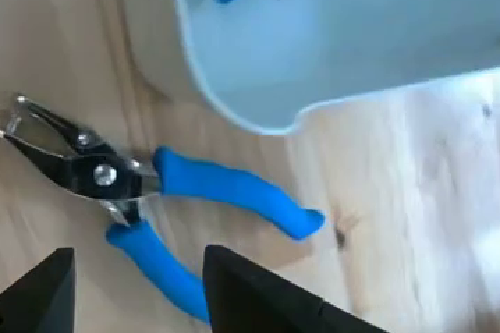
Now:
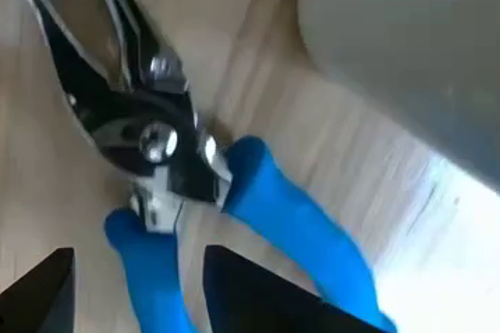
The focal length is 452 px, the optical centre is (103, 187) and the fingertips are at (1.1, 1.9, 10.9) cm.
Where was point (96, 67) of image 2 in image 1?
[54, 154]
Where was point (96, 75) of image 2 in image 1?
[56, 158]
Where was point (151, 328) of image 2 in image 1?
[169, 289]
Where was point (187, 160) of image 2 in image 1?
[125, 174]
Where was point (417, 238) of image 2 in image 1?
[305, 154]
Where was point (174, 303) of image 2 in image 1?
[170, 261]
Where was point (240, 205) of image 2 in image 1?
[169, 182]
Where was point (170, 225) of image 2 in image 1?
[138, 215]
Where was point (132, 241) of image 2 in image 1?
[125, 236]
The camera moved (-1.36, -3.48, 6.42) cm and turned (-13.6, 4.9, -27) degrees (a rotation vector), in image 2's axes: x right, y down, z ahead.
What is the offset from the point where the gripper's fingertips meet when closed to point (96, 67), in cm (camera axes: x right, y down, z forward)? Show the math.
In image 1: (54, 154)
Lens distortion: small
Corrected for the turn = (54, 154) rotated by (13.6, -4.9, 27) degrees = (60, 15)
Shift in y = 15 - 67 = -52 px
Pixels from centre = 15 - 187 = -172 px
Depth = (focal length * move down - pixels from centre * move ahead) / shift = (452 * (-3.48) - (-172) * 6.42) / (-52) = (-1572.96 - (-1104.24)) / (-52) = -468.72 / (-52) = 9.0 cm
Right of the camera = (x - centre x) * depth / focal length = (96 - 103) * 9.0 / 452 = -0.1 cm
Down from the camera = (y - centre y) * depth / focal length = (67 - 187) * 9.0 / 452 = -2.4 cm
Offset = (right, down, depth) - fingertips = (-0.1, -2.4, 9.0) - (1.1, 1.9, 10.9) = (-1.2, -4.3, -1.9) cm
Is that point where the fingertips would close? no
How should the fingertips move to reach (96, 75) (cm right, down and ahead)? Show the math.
In image 1: (56, 158)
Lens distortion: small
Corrected for the turn = (56, 158) rotated by (13.6, -4.9, 27) degrees = (60, 20)
Shift in y = 20 - 75 = -55 px
Pixels from centre = 20 - 187 = -167 px
Depth = (focal length * move down - pixels from centre * move ahead) / shift = (452 * (-3.48) - (-167) * 6.42) / (-55) = (-1572.96 - (-1072.14)) / (-55) = -500.82 / (-55) = 9.1 cm
Right of the camera = (x - centre x) * depth / focal length = (96 - 103) * 9.1 / 452 = -0.1 cm
Down from the camera = (y - centre y) * depth / focal length = (75 - 187) * 9.1 / 452 = -2.3 cm
Offset = (right, down, depth) - fingertips = (-0.1, -2.3, 9.1) - (1.1, 1.9, 10.9) = (-1.2, -4.2, -1.8) cm
Is that point where the fingertips would close? no
